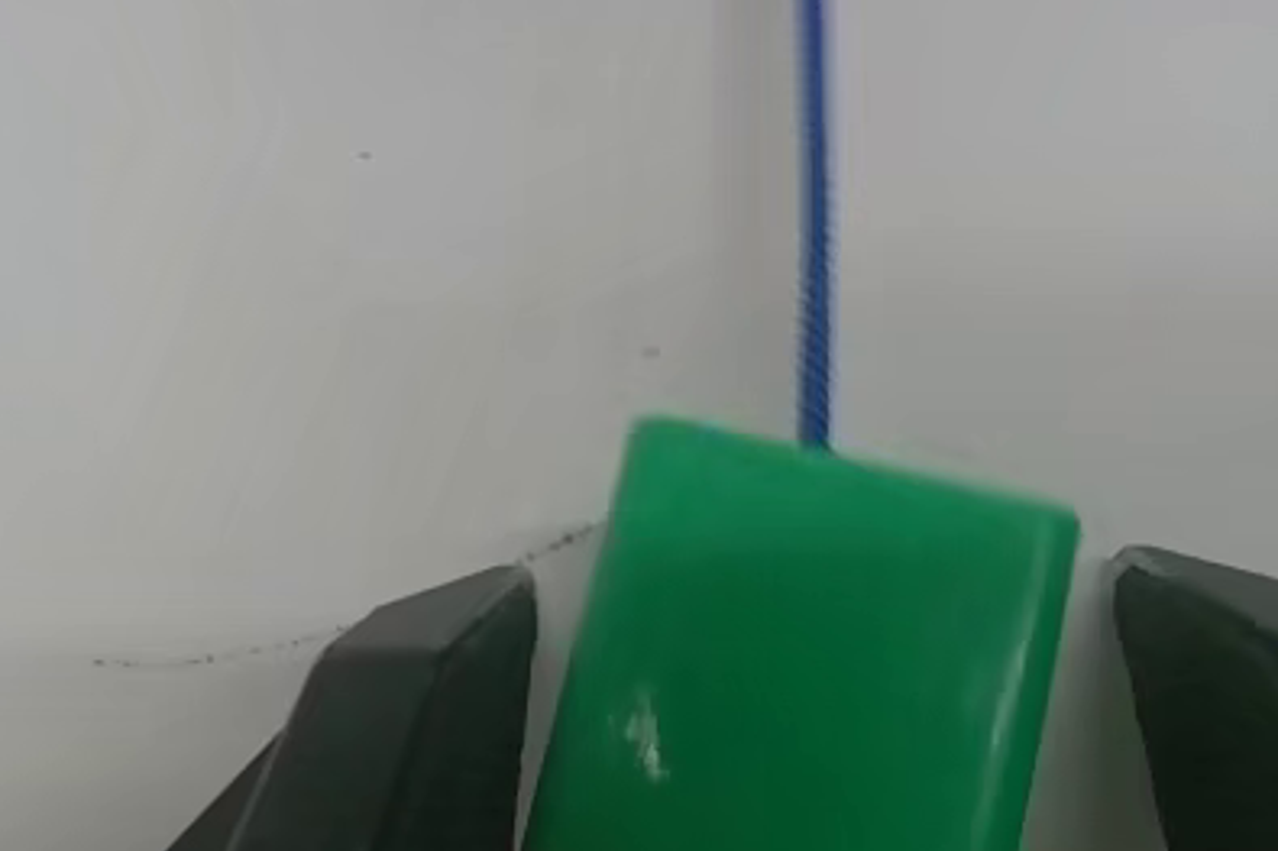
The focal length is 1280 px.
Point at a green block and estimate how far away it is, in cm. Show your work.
Location: (816, 648)
Edges: (576, 643), (1037, 748)
Size in the image = sqrt((1037 - 576)**2 + (748 - 643)**2) = 473 px
Actual size ~ 3.2 cm
Distance from the camera = focal length * actual size / size in the image = 1280 * 3.2 / 473 = 8.7 cm
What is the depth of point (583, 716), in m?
0.087
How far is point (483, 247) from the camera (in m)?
0.116
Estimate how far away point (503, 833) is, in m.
0.088
